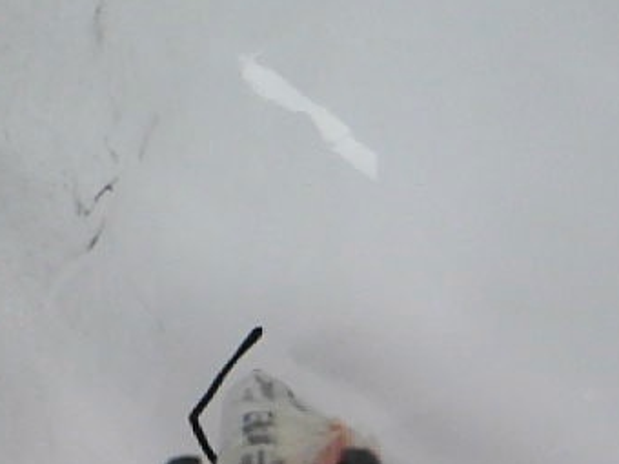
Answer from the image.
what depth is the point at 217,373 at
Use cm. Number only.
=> 23.6
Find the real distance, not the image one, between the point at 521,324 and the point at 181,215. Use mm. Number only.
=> 101
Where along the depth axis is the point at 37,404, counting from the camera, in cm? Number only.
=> 27.3
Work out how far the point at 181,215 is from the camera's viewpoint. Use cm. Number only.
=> 24.7
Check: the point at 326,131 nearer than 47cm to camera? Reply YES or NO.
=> YES.
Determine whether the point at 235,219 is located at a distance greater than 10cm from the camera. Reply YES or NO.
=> YES.
